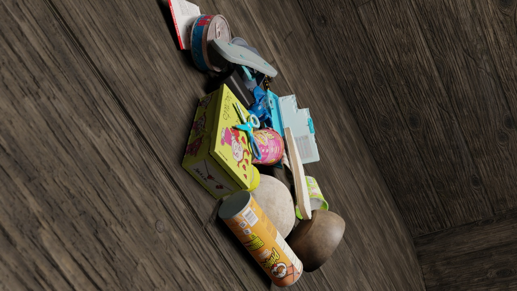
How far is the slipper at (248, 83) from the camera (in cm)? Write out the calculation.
Edges: (240, 37), (261, 122)
True span across the line of sight: about 24.7 cm
Span in pixels = sqrt((261 - 240)^2 + (122 - 37)^2) = 88 px
Focal length: about 370 px
Depth = focal length * true span / span in pixels = 370 * 24.7 / 88 = 103.9 cm
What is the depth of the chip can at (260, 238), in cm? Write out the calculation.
Edges: (228, 197), (297, 281)
True span across the line of sight: about 22.3 cm
Span in pixels = sqrt((297 - 228)^2 + (281 - 197)^2) = 109 px
Depth = focal length * true span / span in pixels = 370 * 22.3 / 109 = 75.7 cm
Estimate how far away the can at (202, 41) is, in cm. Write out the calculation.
Edges: (210, 15), (210, 70)
True span across the line of sight: about 13.2 cm
Span in pixels = 70 - 15 = 55 px
Depth = focal length * true span / span in pixels = 370 * 13.2 / 55 = 88.8 cm
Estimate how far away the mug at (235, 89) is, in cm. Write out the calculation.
Edges: (208, 82), (253, 102)
True span across the line of sight: about 12.1 cm
Span in pixels = sqrt((253 - 208)^2 + (102 - 82)^2) = 49 px
Depth = focal length * true span / span in pixels = 370 * 12.1 / 49 = 91.4 cm
